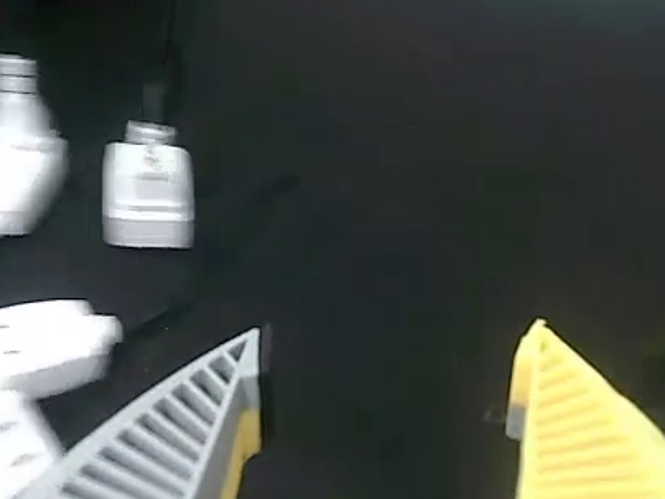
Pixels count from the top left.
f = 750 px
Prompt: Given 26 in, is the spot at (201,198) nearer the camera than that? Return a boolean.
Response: True

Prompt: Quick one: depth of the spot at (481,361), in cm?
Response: Looks like 31.1 cm.

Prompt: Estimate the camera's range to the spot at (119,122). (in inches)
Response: Its depth is about 14.4 in.

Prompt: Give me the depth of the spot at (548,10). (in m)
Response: The camera is 0.508 m from the spot at (548,10).

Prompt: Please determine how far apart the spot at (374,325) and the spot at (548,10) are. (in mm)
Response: 304 mm or so.

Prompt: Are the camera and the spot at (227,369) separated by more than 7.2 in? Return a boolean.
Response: False

